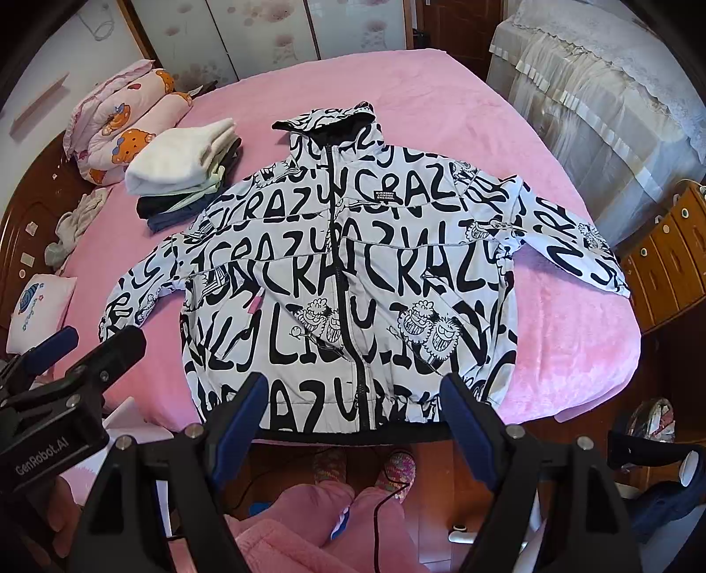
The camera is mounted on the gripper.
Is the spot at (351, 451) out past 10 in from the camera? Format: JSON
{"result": true}
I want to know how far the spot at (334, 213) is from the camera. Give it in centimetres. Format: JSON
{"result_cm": 48.2}
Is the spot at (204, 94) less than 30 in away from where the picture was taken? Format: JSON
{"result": false}
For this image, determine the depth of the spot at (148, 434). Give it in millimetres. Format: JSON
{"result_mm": 349}
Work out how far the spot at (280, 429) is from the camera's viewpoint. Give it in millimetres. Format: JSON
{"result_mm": 363}
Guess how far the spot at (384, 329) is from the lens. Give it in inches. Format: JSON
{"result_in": 14.8}
